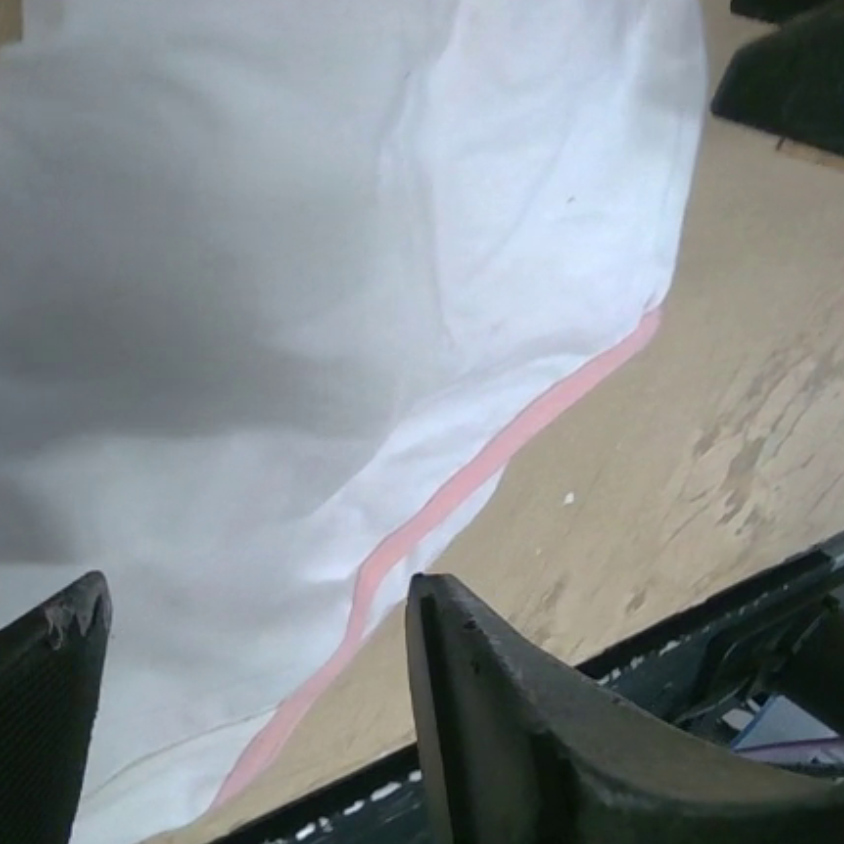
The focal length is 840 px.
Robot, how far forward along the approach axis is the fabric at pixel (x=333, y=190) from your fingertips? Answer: Around 1.5 in.
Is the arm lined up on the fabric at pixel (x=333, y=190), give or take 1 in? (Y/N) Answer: N.
